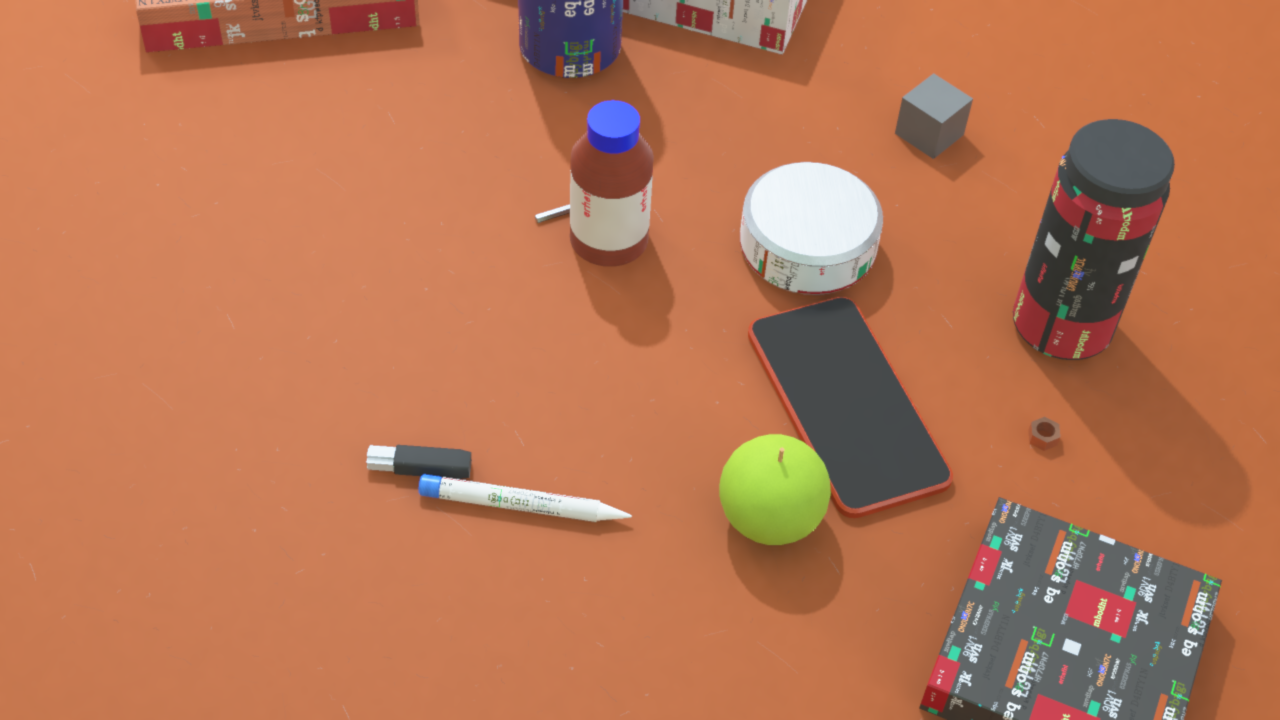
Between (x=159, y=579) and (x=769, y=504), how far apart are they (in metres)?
0.325

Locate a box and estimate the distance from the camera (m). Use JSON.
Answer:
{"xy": [1070, 628], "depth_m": 0.924}

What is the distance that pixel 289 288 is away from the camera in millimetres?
1078

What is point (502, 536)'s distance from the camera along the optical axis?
38.43 inches

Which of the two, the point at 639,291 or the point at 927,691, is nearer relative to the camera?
the point at 927,691

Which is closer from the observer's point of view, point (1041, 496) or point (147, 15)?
point (1041, 496)

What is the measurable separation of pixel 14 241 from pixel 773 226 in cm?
46.1

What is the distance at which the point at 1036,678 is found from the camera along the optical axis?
2.970 feet

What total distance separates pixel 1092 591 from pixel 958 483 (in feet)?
0.345

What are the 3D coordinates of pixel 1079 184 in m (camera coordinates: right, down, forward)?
(0.236, -0.094, 0.964)

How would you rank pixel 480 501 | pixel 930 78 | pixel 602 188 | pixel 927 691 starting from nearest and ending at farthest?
pixel 927 691 < pixel 480 501 < pixel 602 188 < pixel 930 78

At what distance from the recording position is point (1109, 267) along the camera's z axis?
99.4 cm

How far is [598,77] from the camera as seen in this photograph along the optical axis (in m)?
1.201

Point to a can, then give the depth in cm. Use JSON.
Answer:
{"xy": [810, 228], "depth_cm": 107.7}

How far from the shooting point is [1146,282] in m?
1.108

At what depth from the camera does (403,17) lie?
1216mm

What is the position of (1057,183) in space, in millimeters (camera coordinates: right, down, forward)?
(229, -97, 984)

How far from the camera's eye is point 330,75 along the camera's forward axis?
1192 millimetres

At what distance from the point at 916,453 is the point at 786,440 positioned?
0.306 feet
